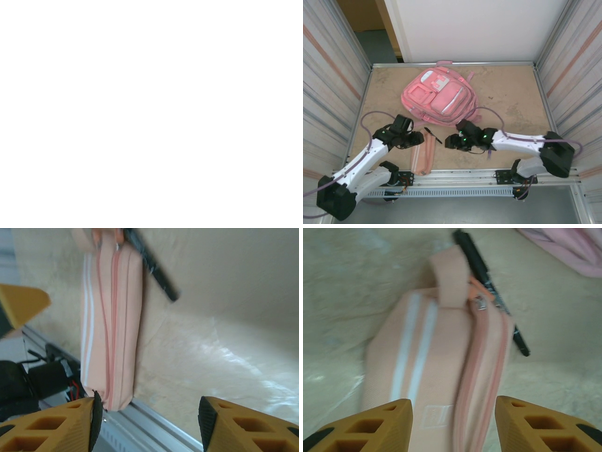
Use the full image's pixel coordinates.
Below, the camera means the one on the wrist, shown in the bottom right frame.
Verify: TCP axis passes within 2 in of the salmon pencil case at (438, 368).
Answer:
Yes
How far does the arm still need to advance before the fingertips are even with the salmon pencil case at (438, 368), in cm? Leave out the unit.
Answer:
6.6
